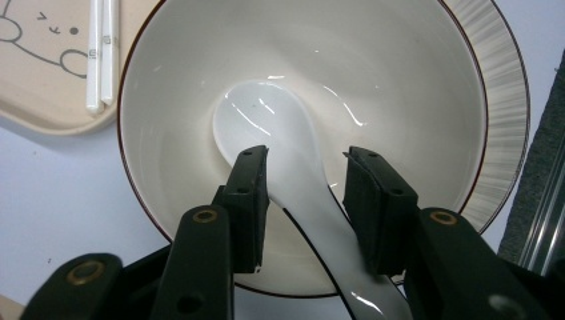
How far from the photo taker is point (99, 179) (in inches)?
6.23

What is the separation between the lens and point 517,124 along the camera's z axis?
0.137 metres

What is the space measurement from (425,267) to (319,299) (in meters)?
0.113

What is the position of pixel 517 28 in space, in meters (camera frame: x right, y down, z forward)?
(0.148, -0.082, 0.180)

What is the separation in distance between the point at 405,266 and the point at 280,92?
111 mm

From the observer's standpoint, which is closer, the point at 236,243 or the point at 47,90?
the point at 236,243

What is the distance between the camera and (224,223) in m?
0.068

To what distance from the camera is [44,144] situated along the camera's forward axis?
159 millimetres

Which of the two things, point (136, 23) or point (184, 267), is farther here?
point (136, 23)

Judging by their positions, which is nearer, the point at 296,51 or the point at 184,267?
the point at 184,267

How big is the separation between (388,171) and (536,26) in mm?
184

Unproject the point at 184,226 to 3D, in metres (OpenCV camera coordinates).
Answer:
(-0.023, 0.015, 0.067)

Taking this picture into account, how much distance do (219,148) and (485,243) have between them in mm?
120

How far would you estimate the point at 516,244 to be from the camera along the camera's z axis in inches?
32.53

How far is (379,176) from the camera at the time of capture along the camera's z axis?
0.263ft

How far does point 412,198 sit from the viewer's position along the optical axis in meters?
0.071

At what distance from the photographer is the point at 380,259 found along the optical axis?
0.254 ft

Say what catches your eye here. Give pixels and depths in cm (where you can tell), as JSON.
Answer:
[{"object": "bowl", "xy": [412, 80]}, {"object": "white soup spoon", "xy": [280, 134], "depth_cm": 15.4}]
